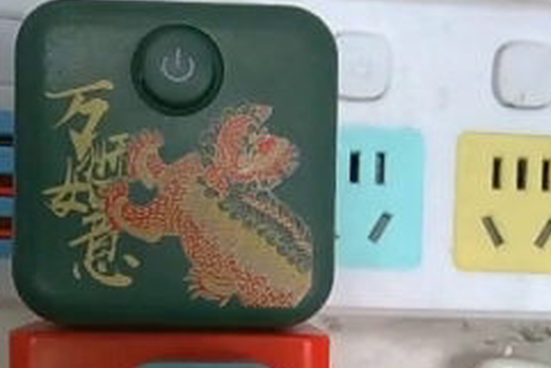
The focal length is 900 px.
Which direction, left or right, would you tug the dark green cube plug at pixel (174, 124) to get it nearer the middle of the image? right
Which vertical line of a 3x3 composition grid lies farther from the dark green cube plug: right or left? right
